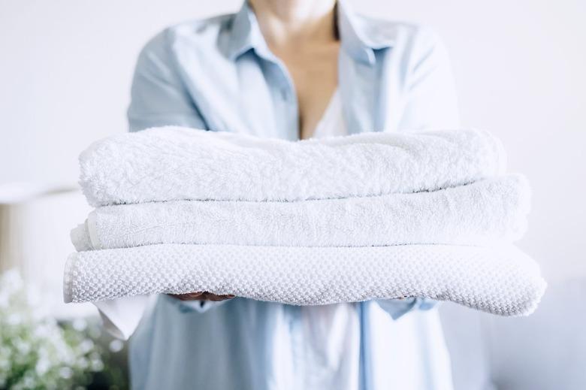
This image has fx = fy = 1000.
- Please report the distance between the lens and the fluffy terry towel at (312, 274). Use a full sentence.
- The scene depth at the fluffy terry towel at (312, 274) is 96.6 cm.
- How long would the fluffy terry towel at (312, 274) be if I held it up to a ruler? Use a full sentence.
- Measured end to end, the fluffy terry towel at (312, 274) is approximately 46.0 cm.
